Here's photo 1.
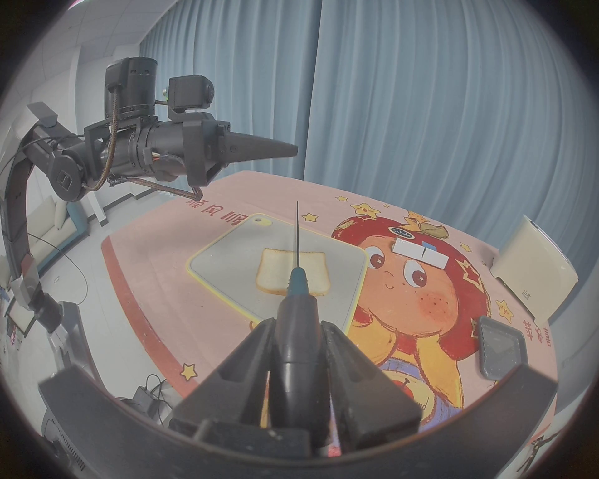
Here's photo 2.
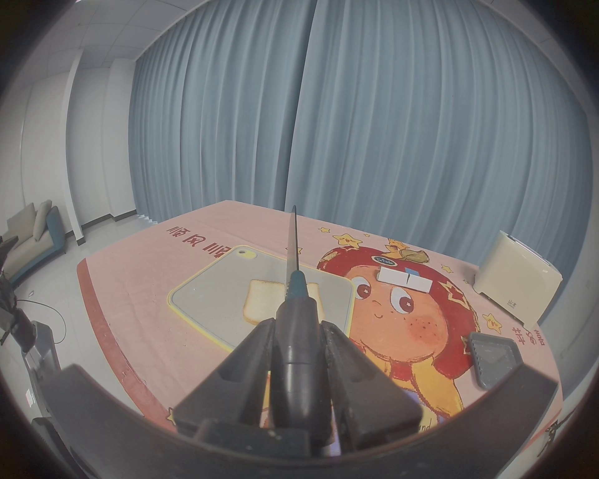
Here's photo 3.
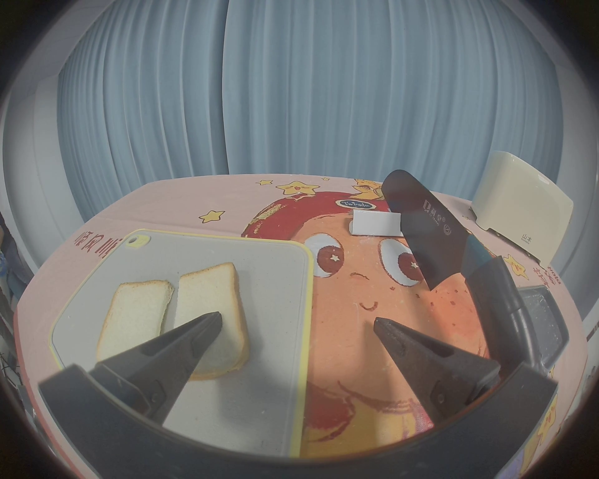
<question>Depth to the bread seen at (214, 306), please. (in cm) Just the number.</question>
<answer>9.2</answer>
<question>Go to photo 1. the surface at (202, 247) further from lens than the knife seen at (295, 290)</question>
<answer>Yes</answer>
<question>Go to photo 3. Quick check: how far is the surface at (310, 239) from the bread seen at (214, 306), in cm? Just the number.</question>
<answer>11.1</answer>
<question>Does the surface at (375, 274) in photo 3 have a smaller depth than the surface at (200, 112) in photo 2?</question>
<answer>Yes</answer>
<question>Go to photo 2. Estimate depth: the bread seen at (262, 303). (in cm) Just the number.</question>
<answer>20.7</answer>
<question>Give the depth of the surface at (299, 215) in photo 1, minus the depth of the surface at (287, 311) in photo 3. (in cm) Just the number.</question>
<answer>26.6</answer>
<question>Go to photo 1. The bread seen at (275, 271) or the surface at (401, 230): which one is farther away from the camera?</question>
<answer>surface at (401, 230)</answer>
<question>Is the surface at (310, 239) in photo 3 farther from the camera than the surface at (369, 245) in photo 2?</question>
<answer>No</answer>
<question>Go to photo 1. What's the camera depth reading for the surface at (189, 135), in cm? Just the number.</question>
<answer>8.6</answer>
